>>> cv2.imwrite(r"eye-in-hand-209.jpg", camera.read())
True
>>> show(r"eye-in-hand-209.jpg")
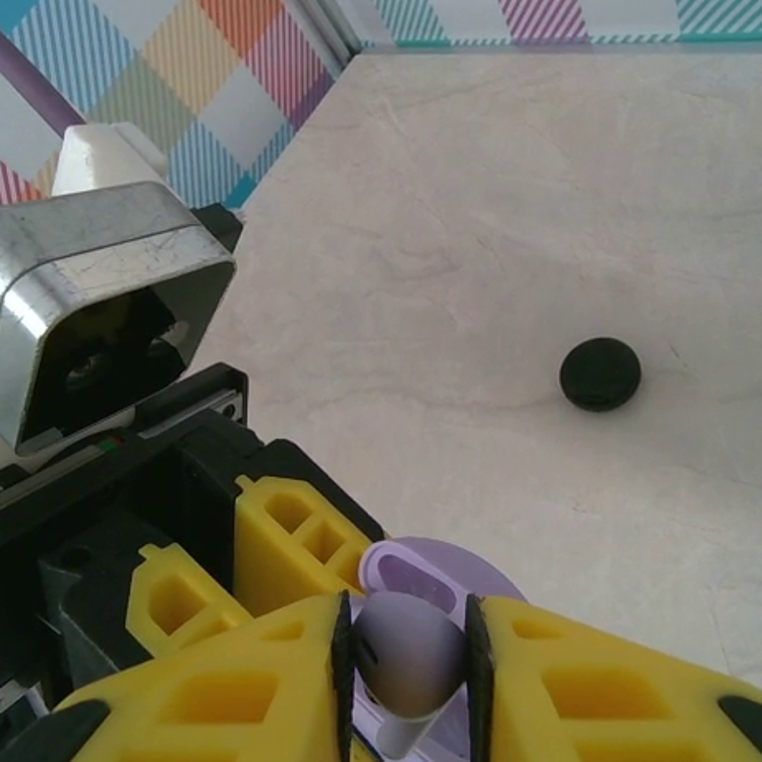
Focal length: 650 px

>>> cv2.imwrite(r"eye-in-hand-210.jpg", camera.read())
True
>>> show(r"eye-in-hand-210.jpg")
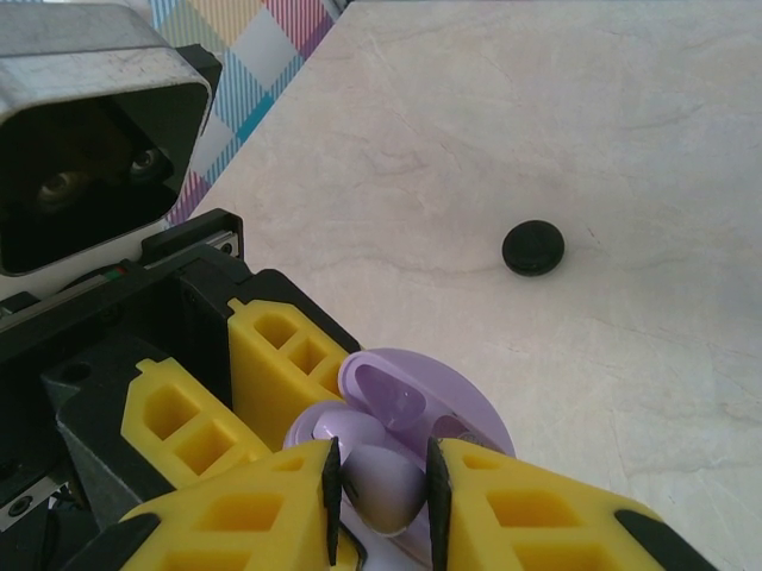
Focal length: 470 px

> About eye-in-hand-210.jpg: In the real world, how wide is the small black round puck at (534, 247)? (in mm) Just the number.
49
